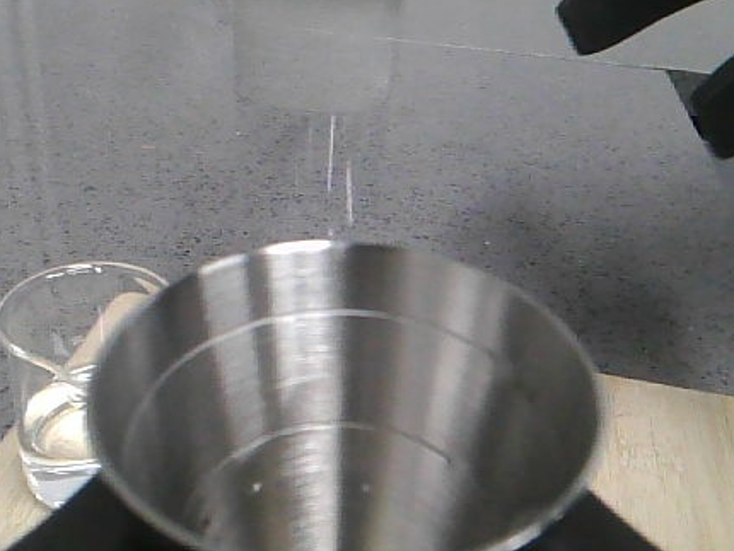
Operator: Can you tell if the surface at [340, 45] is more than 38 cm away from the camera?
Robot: yes
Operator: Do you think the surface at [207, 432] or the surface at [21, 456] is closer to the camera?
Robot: the surface at [207, 432]
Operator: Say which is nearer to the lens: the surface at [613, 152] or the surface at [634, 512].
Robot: the surface at [634, 512]
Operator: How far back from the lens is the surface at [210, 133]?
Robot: 53.7 cm
